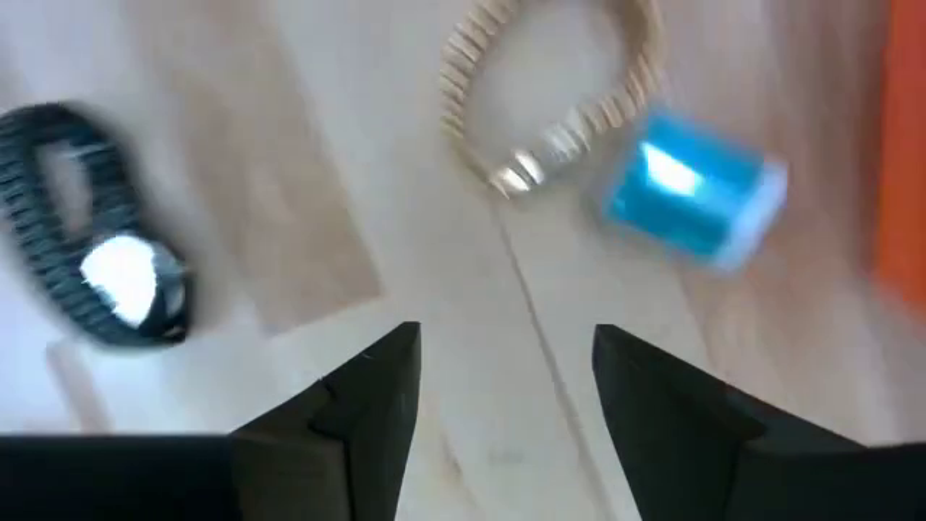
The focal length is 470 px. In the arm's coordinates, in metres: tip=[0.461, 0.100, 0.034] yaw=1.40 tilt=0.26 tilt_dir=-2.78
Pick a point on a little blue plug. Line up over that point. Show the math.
Little blue plug: at (692, 172)
Where the gripper would land: (515, 304)
Error right in the picture ≈ 0.044 m
Error up in the picture ≈ 0.040 m
Picture right, in the arm's axes = (cos(yaw), sin(yaw)) = (cos(1.40), sin(1.40)) = (0.170, 0.985)
Picture up, in the arm's axes = (-sin(yaw), cos(yaw)) = (-0.985, 0.170)
Move = error right × picture right + error up × picture up = 0.044 × (0.170, 0.985) + 0.040 × (-0.985, 0.170) = (-0.032, 0.050) m
Goal = tip + move = (0.461, 0.100) + (-0.032, 0.050) = (0.429, 0.150) m
Length of the move = √((-0.032)² + 0.050²) = 0.059 m
Already lined up (within 0.02 m)? 0.059 ≥ 0.02, so no
